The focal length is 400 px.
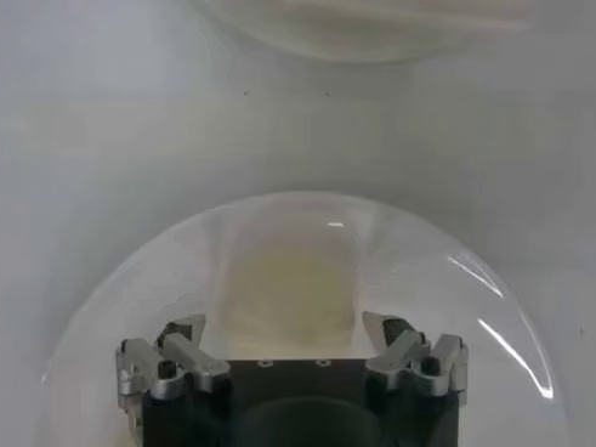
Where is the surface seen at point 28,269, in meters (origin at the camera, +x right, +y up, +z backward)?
(-0.166, -0.028, -0.232)

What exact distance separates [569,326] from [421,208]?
127mm

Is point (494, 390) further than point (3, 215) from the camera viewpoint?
Yes

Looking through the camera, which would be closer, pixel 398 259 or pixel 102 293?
pixel 102 293

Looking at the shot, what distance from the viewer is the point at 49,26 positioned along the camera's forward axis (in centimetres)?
23.7

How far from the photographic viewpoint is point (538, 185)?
0.900 ft

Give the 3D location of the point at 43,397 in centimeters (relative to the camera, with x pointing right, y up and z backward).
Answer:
(-14.6, -10.0, -21.5)

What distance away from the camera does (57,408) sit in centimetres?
21.8

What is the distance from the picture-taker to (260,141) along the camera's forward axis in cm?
25.2

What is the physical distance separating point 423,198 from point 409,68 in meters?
0.08

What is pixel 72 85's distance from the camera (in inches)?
9.38

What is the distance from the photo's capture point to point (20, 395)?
0.23 metres

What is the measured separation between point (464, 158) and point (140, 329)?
0.23m

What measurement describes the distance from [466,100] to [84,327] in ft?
0.90

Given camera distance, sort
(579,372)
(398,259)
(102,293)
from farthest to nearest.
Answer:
(579,372)
(398,259)
(102,293)

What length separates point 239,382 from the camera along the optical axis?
5.90 inches

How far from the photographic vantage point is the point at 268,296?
237mm

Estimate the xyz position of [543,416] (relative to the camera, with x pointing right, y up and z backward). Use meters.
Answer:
(0.155, -0.122, -0.261)

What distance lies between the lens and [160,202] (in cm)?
24.3

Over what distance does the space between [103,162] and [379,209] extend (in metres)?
0.17

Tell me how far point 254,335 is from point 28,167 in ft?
0.57

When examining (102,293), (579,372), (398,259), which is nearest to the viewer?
(102,293)
